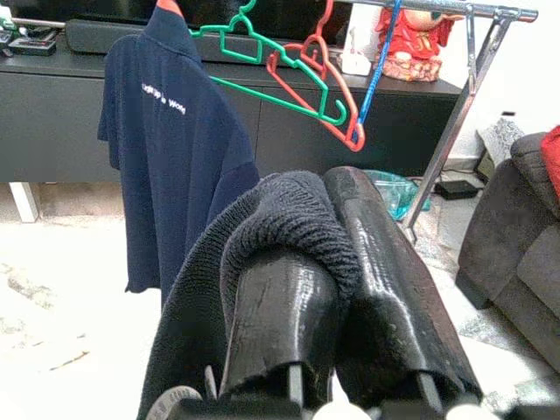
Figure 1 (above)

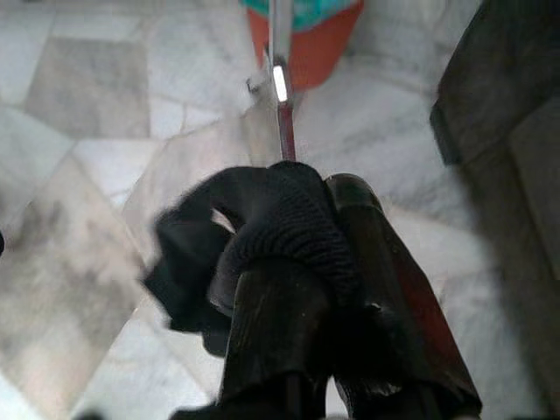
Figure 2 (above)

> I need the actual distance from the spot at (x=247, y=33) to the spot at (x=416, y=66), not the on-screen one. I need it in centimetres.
40.9 centimetres
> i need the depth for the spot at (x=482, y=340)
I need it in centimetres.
68.8 centimetres
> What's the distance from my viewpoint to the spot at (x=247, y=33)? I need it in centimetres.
83.6 centimetres
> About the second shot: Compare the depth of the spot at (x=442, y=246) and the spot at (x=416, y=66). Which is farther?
the spot at (x=416, y=66)
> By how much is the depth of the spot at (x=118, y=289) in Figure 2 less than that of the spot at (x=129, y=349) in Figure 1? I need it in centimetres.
22.2 centimetres
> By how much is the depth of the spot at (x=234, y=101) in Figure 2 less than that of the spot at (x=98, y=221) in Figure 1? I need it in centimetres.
47.3 centimetres
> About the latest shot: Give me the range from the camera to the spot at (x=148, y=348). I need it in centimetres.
65.4 centimetres
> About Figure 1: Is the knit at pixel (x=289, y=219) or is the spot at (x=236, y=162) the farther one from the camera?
the spot at (x=236, y=162)
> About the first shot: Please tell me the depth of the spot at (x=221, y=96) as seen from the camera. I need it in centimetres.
42.2 centimetres
